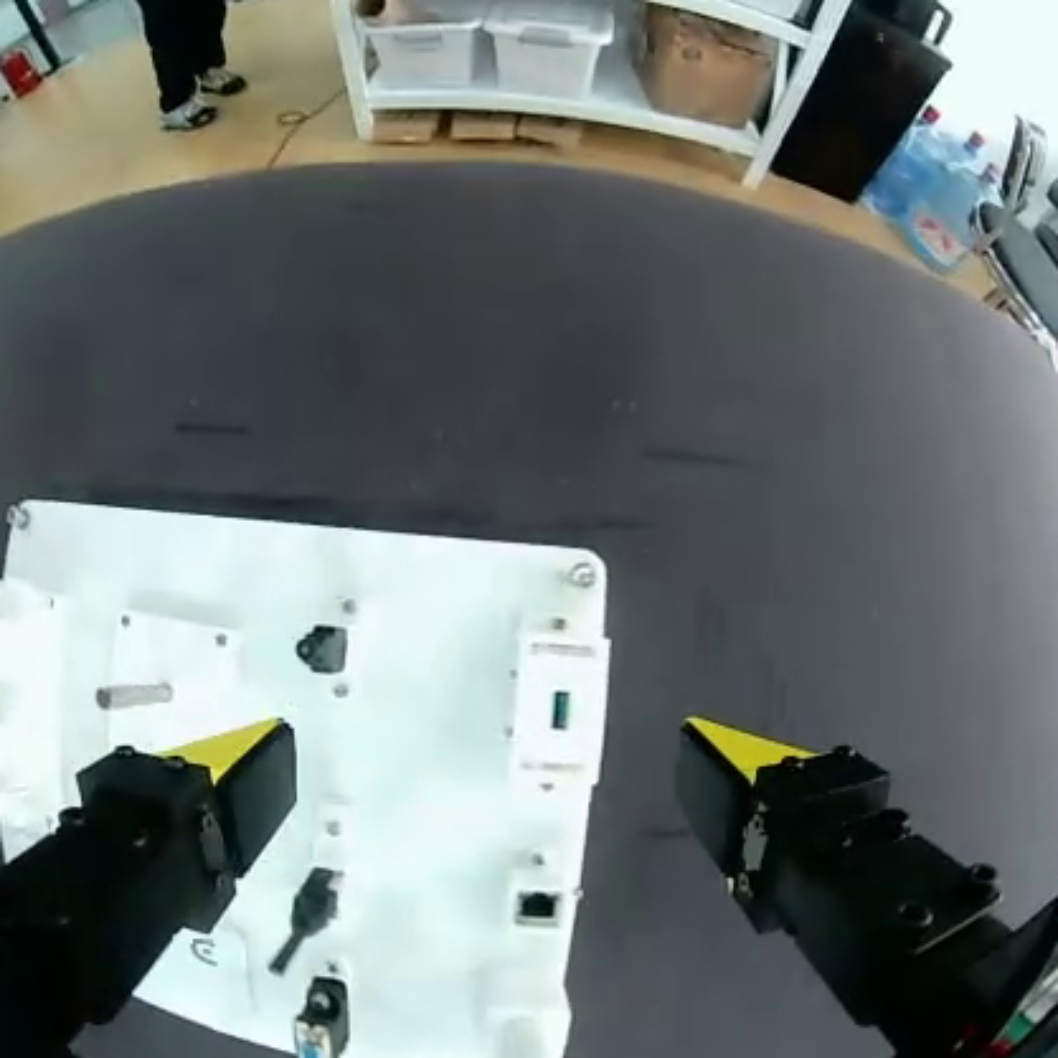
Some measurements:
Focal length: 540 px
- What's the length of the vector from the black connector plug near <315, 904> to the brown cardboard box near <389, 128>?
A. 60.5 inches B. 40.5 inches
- A
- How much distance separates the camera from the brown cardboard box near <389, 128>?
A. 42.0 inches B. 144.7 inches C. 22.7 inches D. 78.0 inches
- A
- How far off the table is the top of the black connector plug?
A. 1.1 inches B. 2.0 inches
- B
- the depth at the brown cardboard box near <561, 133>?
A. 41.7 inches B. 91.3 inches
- A
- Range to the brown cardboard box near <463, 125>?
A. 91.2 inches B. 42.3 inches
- B
